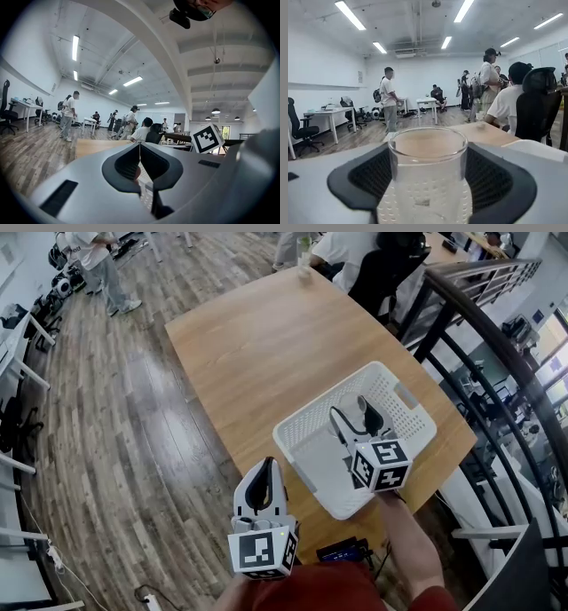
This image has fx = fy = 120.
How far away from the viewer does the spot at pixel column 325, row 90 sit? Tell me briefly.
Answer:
That's 9.8 feet.
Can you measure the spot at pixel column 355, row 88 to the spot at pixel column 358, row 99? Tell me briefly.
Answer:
I get 1.9 feet.
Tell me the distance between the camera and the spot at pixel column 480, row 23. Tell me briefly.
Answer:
Roughly 11.9 feet.
